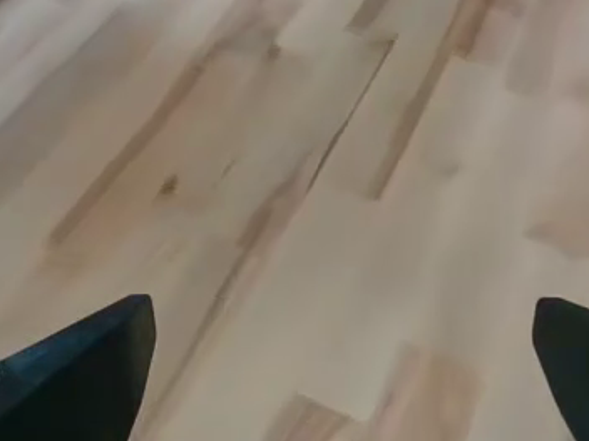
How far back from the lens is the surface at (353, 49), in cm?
42.1cm
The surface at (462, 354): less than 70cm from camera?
yes
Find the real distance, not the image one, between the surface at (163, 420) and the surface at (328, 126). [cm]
21.6cm
